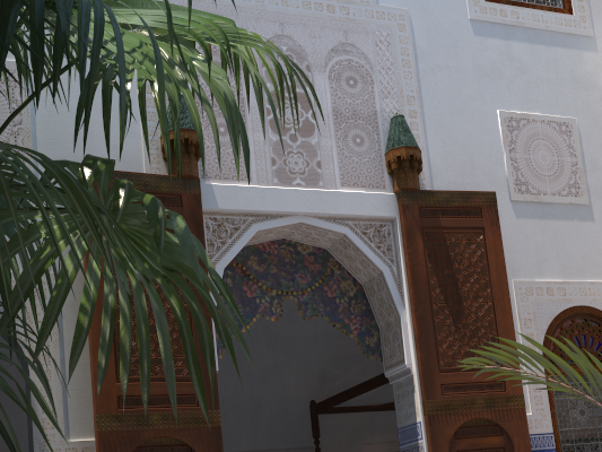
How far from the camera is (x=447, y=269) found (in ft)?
17.1

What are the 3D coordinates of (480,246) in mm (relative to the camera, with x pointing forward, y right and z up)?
(5326, 969, -111)

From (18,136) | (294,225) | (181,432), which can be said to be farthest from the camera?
(294,225)

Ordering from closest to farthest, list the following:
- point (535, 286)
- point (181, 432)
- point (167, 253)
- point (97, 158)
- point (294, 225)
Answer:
1. point (97, 158)
2. point (167, 253)
3. point (181, 432)
4. point (294, 225)
5. point (535, 286)

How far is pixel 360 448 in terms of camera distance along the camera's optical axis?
24.9ft

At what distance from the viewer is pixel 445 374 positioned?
5018mm

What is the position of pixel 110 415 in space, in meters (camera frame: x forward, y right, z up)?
(4.31, -0.83, -0.82)

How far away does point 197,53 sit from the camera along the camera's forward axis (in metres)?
3.62

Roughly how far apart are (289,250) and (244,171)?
1.71 feet

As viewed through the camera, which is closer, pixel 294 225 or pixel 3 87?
pixel 3 87

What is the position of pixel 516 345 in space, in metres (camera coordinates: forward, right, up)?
(4.58, 1.02, -0.56)

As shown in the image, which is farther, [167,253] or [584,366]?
[584,366]

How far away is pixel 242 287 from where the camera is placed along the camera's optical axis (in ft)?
17.0

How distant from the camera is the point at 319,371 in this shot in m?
7.88

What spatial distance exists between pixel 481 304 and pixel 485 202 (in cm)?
58

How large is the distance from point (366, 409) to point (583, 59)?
3091 mm

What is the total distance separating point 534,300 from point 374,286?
933 millimetres

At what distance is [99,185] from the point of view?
3387mm

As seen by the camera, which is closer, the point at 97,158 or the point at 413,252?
the point at 97,158

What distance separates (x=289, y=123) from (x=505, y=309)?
1.50m

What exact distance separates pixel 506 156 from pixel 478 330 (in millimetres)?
1124

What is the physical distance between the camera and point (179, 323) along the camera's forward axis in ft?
12.2

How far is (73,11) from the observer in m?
3.06
